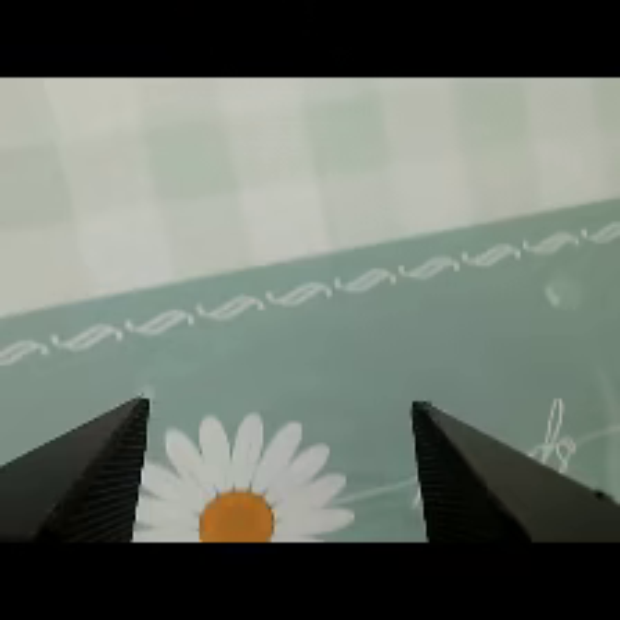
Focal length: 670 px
[request] What's the range from the camera to the surface at (170, 408) (centimetres)?
[reply] 33.1 cm
[request] Straight-line distance, the surface at (87, 175) to the surface at (339, 521) (centimetres)?
[reply] 21.7 cm
[request] please estimate depth for the surface at (339, 521)
In centimetres, please.
[reply] 35.1 cm
[request] Which of the surface at (615, 463) or the surface at (87, 175) is the shorter distance from the camera?
[reply] the surface at (87, 175)
